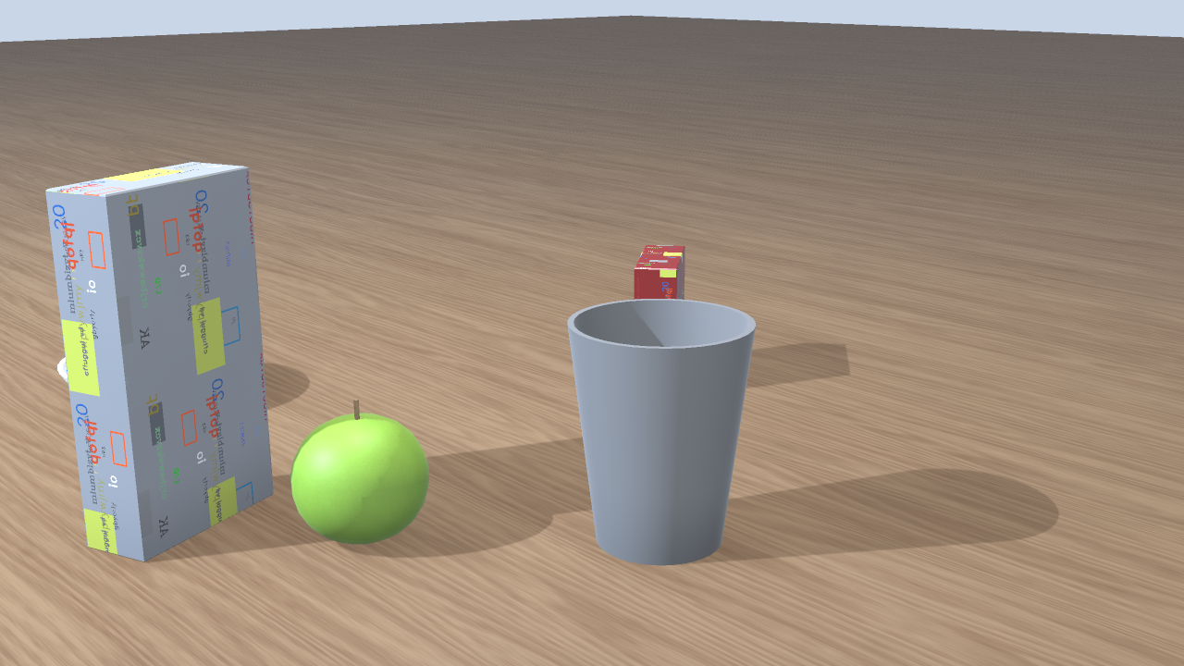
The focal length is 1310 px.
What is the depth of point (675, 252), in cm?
90.3
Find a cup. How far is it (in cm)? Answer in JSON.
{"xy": [660, 422], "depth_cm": 60.7}
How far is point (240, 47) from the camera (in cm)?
446.7
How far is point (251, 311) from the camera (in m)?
0.687
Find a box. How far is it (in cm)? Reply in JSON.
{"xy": [162, 351], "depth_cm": 63.4}
